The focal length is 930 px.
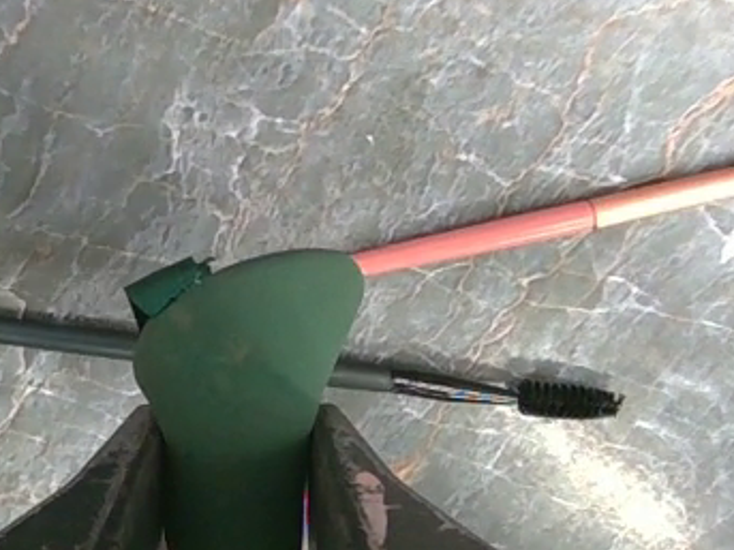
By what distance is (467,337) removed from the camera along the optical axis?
198 mm

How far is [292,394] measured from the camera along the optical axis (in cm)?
12.9

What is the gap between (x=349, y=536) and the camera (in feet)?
0.295

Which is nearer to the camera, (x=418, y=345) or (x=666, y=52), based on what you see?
(x=666, y=52)

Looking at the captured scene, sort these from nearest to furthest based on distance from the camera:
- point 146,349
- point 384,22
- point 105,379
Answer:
point 146,349, point 384,22, point 105,379

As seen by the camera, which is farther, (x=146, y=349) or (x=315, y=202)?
(x=315, y=202)

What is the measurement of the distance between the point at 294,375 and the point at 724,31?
0.105m

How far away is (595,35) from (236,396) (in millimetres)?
94

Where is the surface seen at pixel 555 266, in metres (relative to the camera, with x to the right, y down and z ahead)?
(0.037, -0.002, 0.194)

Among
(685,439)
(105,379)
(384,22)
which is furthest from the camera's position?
(685,439)

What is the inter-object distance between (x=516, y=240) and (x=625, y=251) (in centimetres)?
2.6

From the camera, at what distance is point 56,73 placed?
15.3cm

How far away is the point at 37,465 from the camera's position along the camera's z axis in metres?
0.191

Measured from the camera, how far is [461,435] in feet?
0.692

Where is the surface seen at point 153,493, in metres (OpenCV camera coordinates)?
(-0.027, 0.027, 0.113)

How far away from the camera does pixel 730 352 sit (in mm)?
215

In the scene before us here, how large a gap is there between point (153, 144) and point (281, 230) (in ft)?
0.097

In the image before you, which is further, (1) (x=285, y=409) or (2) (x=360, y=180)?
(2) (x=360, y=180)

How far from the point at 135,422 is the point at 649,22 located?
114 mm

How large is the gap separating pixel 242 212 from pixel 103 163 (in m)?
0.027

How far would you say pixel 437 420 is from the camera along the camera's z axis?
0.207 m

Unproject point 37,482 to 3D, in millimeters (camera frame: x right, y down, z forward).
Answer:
(-72, 45, 193)

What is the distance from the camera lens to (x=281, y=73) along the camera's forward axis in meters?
0.161
